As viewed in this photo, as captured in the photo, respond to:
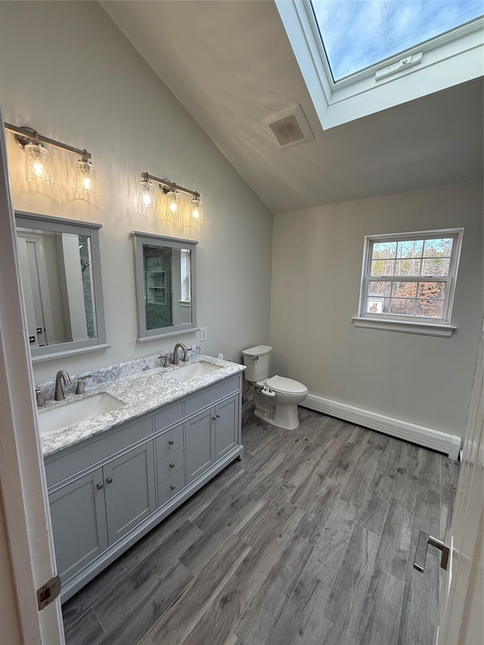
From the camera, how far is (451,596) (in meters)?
0.56

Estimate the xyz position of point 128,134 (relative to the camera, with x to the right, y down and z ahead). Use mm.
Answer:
(-719, -1189, 1662)

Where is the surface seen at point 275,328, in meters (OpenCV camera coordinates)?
(0.41, 0.07, 3.21)

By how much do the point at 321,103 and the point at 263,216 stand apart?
3.98 ft

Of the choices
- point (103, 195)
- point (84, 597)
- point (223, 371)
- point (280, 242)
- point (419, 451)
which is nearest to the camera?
point (84, 597)

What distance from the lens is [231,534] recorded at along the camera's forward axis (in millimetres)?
1537

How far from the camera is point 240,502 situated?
1753 mm

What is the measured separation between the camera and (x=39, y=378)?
1408 mm

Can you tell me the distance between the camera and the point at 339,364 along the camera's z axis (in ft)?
9.08

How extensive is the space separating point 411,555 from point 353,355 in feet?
5.13

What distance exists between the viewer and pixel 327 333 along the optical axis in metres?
2.81

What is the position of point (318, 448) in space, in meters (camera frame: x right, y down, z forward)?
(0.68, 1.12, 2.33)

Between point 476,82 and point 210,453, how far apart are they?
266cm

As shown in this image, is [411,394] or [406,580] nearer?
[406,580]

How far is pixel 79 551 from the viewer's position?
1216mm

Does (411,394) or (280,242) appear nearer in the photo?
(411,394)

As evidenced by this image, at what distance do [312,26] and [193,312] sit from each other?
193 cm

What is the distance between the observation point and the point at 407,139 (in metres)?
1.78

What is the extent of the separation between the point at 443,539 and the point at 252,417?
1.72m

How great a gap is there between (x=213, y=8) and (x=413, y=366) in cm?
279

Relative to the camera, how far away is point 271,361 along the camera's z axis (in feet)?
10.8

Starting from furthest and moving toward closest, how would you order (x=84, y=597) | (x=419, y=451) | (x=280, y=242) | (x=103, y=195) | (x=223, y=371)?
(x=280, y=242) → (x=419, y=451) → (x=223, y=371) → (x=103, y=195) → (x=84, y=597)

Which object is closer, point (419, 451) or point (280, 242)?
point (419, 451)
